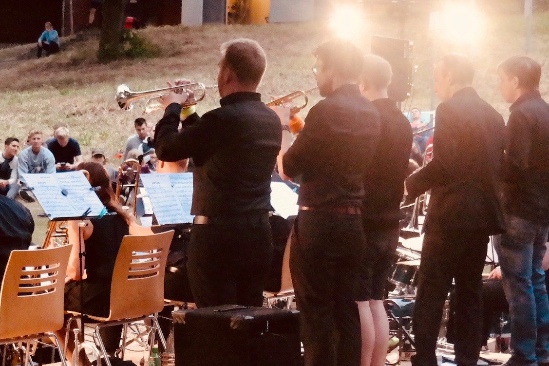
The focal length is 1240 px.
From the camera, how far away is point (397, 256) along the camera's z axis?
785cm

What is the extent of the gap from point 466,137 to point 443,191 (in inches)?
11.6

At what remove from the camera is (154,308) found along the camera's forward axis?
6557 millimetres

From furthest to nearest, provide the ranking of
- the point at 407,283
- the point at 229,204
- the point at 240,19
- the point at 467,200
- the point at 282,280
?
1. the point at 240,19
2. the point at 407,283
3. the point at 282,280
4. the point at 467,200
5. the point at 229,204

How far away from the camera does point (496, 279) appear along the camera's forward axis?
28.9ft

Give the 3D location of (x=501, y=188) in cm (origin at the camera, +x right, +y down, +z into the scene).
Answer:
(123, 4, 698)

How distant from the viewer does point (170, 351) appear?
659 cm

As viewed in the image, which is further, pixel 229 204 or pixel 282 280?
pixel 282 280

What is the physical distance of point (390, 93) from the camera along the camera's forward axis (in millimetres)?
7700

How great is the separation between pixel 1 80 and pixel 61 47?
376 cm

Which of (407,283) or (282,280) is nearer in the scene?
(282,280)

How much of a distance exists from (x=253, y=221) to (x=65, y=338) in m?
1.87

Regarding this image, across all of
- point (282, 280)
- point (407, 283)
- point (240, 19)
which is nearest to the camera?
point (282, 280)

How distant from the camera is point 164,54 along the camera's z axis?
28.9m

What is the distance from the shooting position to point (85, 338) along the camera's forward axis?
7.08 m

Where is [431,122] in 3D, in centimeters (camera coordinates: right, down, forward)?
(175, -67, 1436)

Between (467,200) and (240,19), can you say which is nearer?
(467,200)

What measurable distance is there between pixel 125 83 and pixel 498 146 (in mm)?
20275

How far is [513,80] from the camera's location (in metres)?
7.00

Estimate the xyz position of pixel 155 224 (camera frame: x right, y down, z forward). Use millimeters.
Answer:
(-695, 244, 7267)

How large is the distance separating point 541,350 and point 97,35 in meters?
26.1

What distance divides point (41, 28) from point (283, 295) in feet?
104

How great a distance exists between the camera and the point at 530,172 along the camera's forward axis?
276 inches
